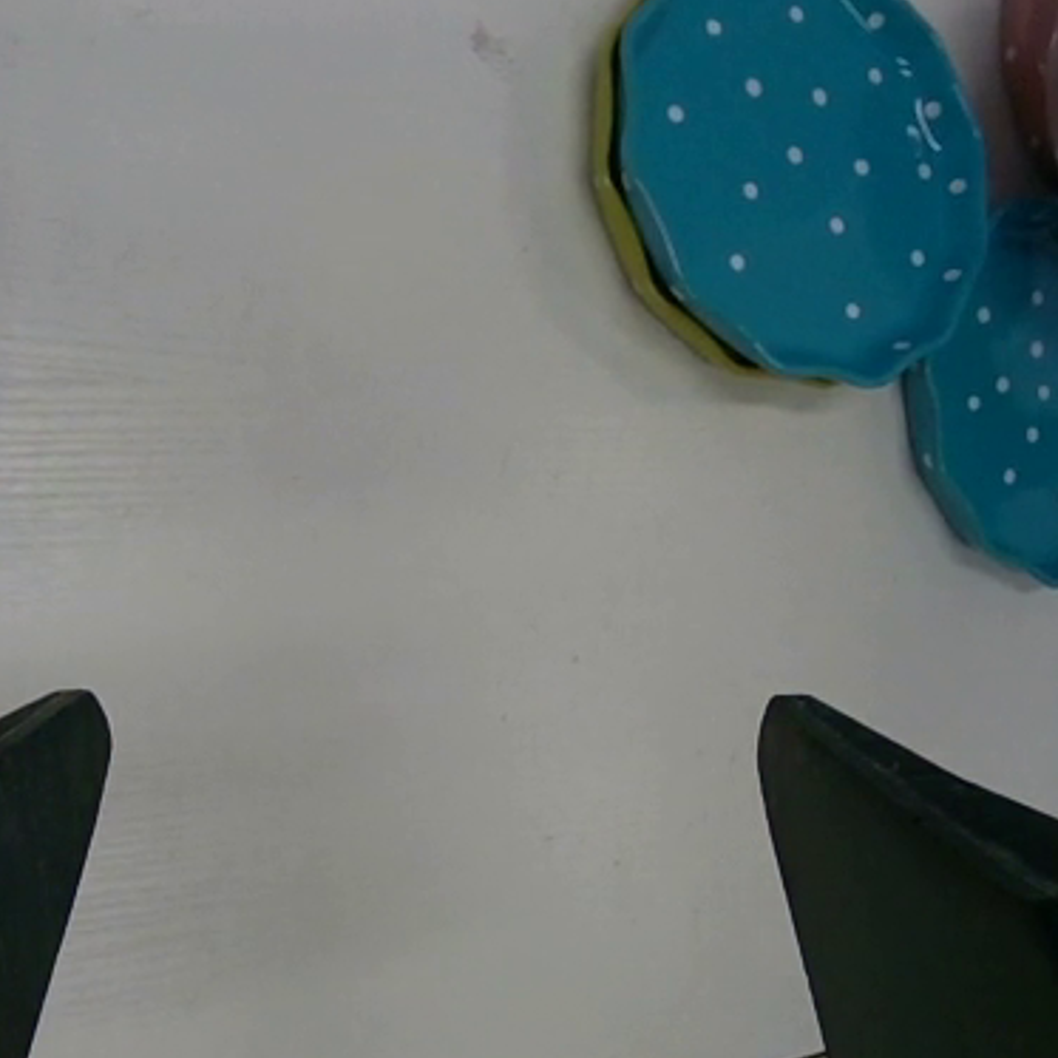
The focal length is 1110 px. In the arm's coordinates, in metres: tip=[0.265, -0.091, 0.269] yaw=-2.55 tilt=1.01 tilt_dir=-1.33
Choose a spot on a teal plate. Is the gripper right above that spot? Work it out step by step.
Teal plate: pixel (798, 140)
Spot straight below the gripper: (99, 654)
Gap right in the picture ~ 0.273 m
Gap up in the picture ~ 0.216 m
Picture right, in the arm's axes = (cos(yaw), sin(yaw)) = (cos(-2.55), sin(-2.55)) = (-0.830, -0.558)
Picture up, in the arm's axes = (-sin(yaw), cos(yaw)) = (0.558, -0.830)
Move = gap right * picture right + gap up * picture up = 0.273 * (-0.830, -0.558) + 0.216 * (0.558, -0.830) = (-0.106, -0.332) m
New position = tip + move = (0.265, -0.091) + (-0.106, -0.332) = (0.159, -0.423) m
Distance to move = sqrt((-0.106)**2 + (-0.332)**2) = 0.349 m
Lined up (within 0.02 m)? 0.349 >= 0.02, so no
